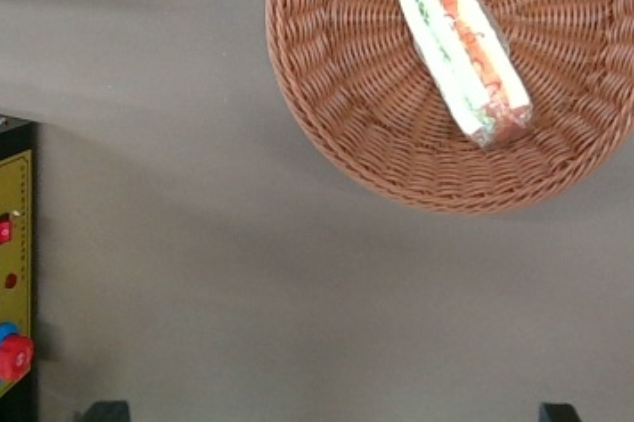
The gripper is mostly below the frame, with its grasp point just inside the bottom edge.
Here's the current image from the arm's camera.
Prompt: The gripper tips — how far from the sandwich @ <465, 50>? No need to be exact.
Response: 0.34 metres

